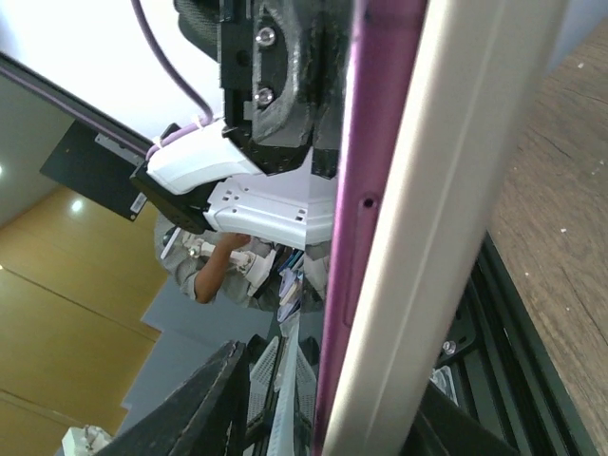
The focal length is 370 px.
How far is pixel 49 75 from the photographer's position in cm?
72.5

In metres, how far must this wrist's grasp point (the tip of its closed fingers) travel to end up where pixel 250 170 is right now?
0.278

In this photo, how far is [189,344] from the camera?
11.125 ft

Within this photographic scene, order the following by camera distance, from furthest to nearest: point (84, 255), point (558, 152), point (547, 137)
point (84, 255), point (547, 137), point (558, 152)

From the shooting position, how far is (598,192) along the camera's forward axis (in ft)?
1.163

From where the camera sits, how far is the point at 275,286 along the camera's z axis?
4.708 ft

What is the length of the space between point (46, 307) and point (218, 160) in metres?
3.597

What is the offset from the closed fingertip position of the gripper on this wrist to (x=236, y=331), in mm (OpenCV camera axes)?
(-634, 952, 3446)

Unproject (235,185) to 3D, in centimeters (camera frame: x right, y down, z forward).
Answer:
(-8.7, -5.5, 48.1)

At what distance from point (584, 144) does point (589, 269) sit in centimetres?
16.0

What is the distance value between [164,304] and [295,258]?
2.951 metres

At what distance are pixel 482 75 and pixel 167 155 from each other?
0.418 meters

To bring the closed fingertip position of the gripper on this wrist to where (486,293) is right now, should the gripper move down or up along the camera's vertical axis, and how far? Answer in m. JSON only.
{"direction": "down", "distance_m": 0.040}

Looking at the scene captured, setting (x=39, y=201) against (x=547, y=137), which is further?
(x=39, y=201)

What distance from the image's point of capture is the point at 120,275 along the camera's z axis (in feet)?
11.214

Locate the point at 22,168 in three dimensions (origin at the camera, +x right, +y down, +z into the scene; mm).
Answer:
(-2388, -506, 3127)

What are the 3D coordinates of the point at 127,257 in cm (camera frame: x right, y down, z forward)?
(-163.8, 28.2, 346.5)

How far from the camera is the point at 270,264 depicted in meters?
1.429

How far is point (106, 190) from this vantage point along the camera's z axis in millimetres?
893

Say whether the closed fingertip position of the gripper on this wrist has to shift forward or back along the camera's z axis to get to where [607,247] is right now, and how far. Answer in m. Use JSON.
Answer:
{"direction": "forward", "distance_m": 0.223}

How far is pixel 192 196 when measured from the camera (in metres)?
0.474

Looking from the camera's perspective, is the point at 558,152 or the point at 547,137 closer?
the point at 558,152

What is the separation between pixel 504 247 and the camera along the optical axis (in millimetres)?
427

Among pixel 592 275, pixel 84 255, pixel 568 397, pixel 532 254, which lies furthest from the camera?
pixel 84 255

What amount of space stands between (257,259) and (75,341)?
8.341 ft

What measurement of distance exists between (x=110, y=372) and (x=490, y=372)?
3.431 meters
